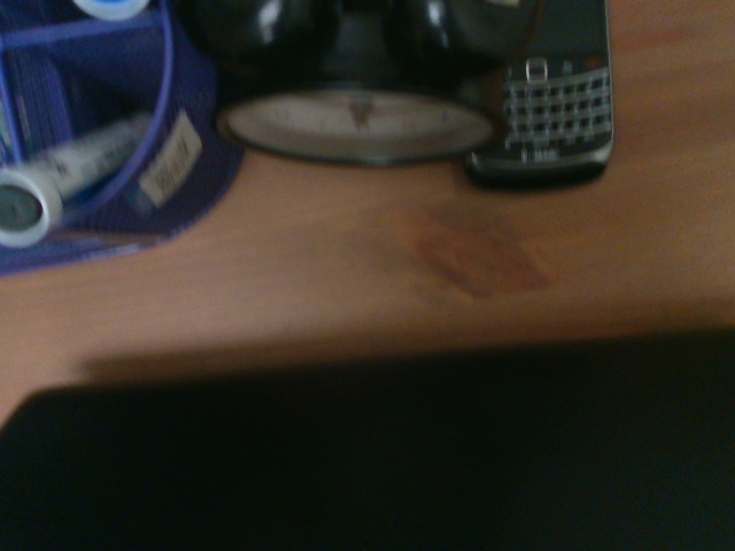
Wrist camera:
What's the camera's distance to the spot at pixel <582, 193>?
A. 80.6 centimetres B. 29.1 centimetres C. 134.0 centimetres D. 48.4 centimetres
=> B.
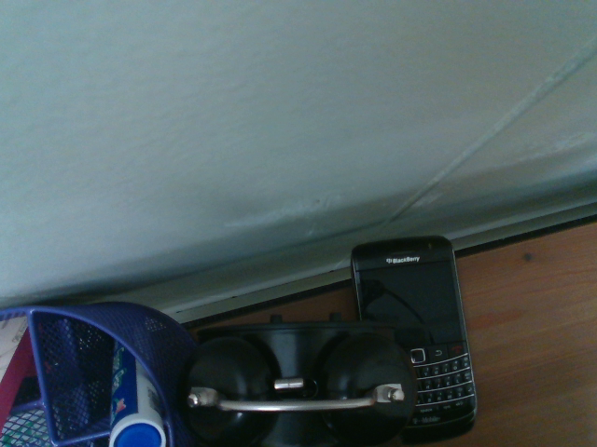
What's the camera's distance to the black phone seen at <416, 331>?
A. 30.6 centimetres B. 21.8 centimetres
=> A.
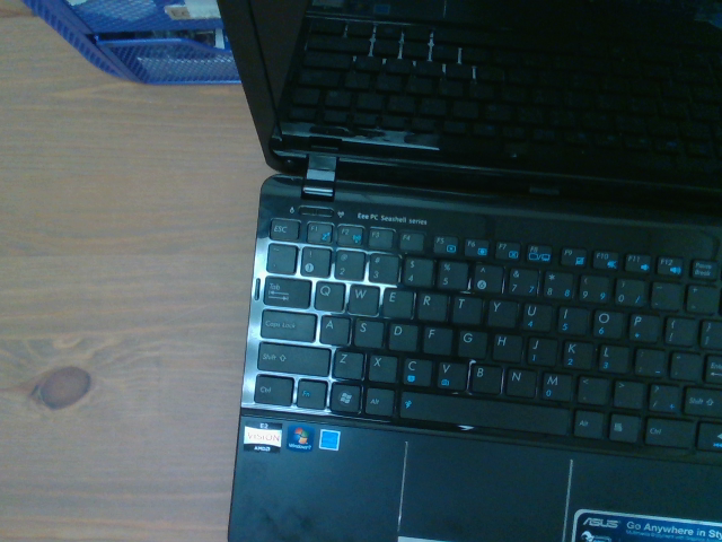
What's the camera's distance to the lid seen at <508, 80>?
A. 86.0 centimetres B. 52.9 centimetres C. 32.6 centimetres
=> C.
